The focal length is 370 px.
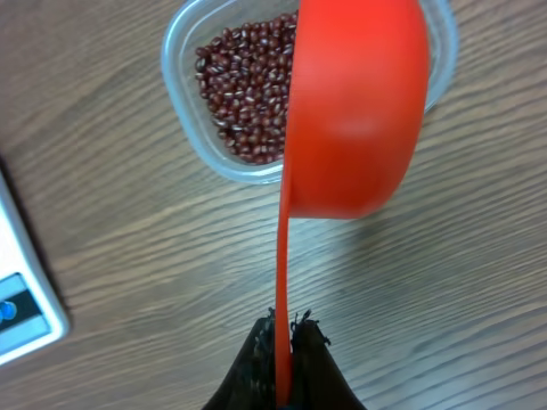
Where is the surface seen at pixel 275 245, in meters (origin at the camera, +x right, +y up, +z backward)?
(0.002, -0.031, -0.285)

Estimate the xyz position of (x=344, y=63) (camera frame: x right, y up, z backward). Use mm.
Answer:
(16, 32, -83)

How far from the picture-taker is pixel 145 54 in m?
0.298

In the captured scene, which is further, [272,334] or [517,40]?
[517,40]

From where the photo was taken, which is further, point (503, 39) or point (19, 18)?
point (19, 18)

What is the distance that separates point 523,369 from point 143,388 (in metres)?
0.294

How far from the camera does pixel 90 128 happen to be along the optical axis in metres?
0.309

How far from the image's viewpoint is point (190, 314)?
299mm

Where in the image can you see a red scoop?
(356, 114)

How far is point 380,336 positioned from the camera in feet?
0.893

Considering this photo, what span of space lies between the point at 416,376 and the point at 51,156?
1.114ft

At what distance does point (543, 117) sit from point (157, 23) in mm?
296

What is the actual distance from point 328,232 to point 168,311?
14.4 cm

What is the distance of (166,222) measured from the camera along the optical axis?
30.0 centimetres

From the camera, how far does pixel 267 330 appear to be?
0.083m

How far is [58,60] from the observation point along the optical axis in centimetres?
31.2

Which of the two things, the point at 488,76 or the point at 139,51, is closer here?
the point at 488,76

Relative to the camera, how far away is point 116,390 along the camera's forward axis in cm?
31.3
